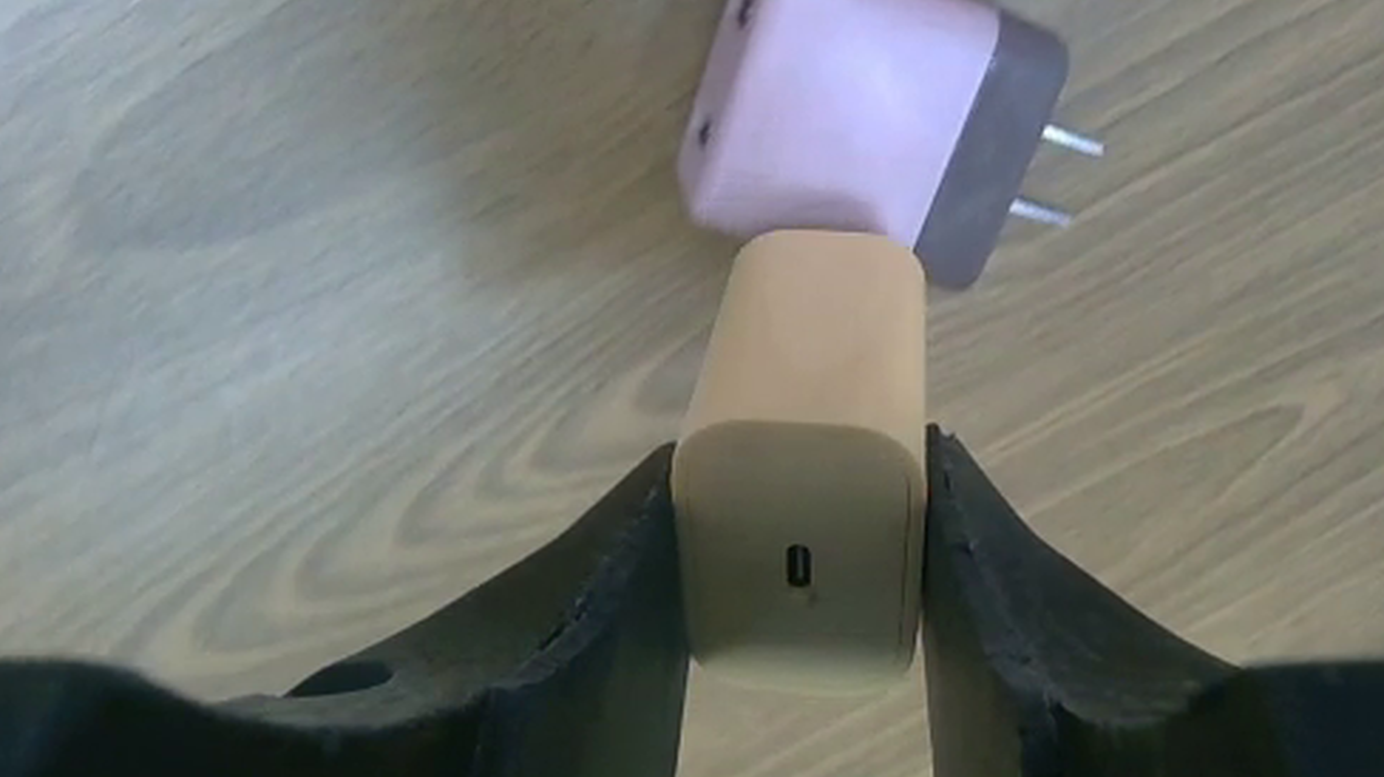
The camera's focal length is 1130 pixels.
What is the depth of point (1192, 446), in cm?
23.8
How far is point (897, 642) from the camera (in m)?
0.127
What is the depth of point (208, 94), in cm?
15.5
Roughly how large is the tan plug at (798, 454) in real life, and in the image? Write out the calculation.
Real size ≈ 6.0 cm
Edges: (798, 231), (798, 684)
Size in pixels = 684 − 231 = 453 px
